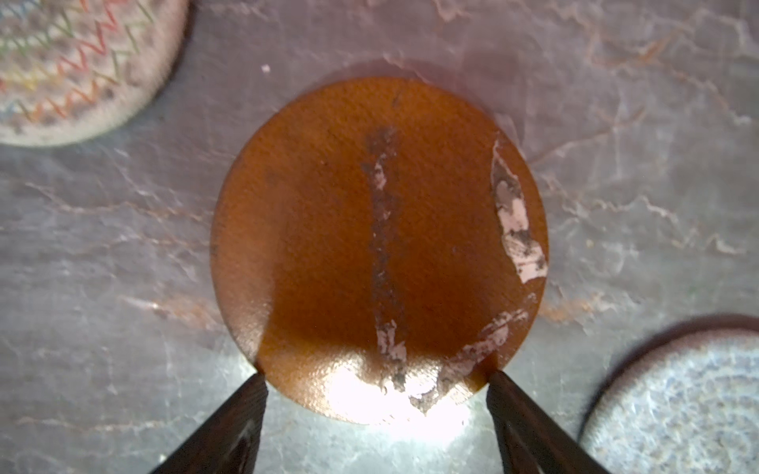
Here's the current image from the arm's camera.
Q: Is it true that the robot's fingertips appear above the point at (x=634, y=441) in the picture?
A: Yes.
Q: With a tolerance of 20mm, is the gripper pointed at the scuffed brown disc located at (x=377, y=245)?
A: no
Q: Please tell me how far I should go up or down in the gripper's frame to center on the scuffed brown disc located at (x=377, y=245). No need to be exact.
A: Move the gripper 0.05m up.
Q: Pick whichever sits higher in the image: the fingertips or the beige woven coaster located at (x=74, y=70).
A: In the image, the beige woven coaster located at (x=74, y=70) appears higher than the fingertips.
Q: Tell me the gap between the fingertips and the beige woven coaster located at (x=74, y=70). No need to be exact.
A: Close to 0.13m.
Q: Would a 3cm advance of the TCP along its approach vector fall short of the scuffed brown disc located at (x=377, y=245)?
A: no
